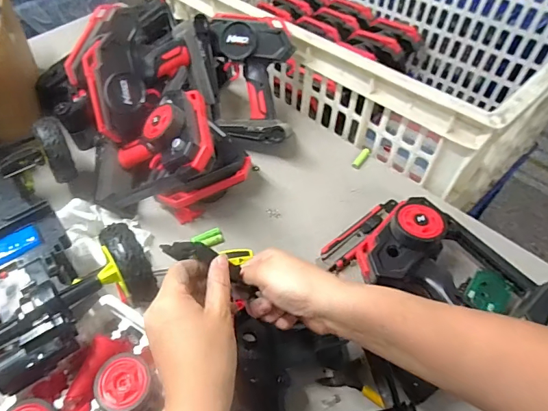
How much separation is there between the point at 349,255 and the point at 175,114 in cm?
28.6

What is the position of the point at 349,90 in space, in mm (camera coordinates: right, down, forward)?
(116, -183, 653)

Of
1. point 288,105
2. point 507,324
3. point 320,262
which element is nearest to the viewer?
point 507,324

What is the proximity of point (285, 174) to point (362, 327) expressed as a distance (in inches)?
13.45

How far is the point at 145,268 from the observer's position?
1.319 ft

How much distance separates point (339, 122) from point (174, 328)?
0.52 m

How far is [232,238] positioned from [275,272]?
221 mm

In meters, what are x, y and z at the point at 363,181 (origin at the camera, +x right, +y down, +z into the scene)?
(0.135, -0.039, 0.655)

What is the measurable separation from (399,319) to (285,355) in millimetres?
141

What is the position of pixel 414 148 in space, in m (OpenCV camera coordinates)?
(0.205, -0.087, 0.635)

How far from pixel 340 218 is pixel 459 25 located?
2.537 feet

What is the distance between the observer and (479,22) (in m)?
1.05

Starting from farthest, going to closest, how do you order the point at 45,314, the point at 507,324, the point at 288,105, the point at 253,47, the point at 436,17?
the point at 436,17 > the point at 288,105 > the point at 253,47 > the point at 45,314 > the point at 507,324

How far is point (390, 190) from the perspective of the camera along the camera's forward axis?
25.33 inches

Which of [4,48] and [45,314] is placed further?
[4,48]

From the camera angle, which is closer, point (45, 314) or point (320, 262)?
point (45, 314)

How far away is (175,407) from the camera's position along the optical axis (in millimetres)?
280

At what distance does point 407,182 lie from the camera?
2.174 ft

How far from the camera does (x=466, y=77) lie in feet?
3.75

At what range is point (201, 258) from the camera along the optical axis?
1.152ft

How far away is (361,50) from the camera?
3.543 ft

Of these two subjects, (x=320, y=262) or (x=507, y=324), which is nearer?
(x=507, y=324)

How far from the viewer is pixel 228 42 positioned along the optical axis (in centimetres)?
61.5
